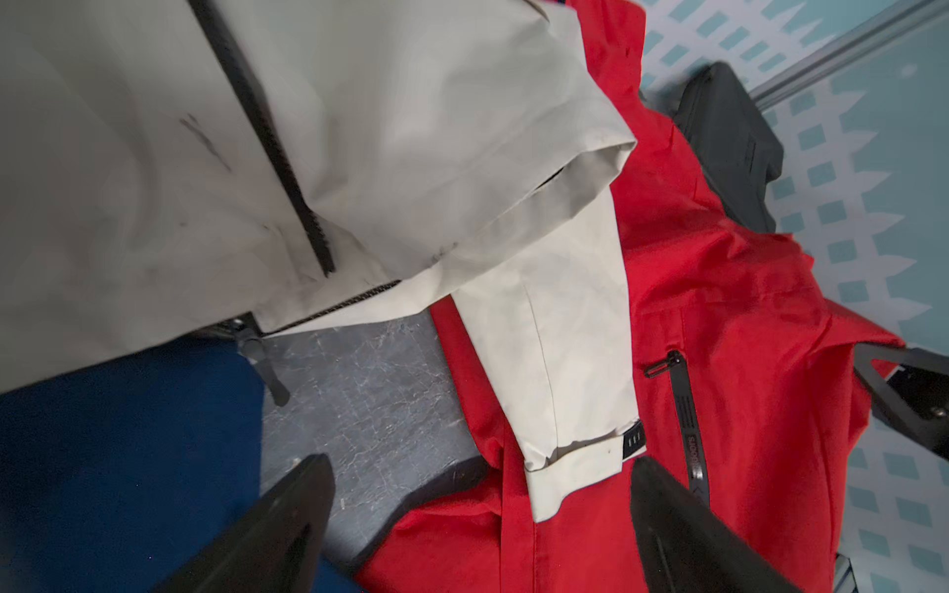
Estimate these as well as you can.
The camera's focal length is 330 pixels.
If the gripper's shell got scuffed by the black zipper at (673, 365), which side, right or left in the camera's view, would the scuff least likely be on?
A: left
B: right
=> A
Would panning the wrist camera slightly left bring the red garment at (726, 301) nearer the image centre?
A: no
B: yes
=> A
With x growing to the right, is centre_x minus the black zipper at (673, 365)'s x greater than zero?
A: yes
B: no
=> B
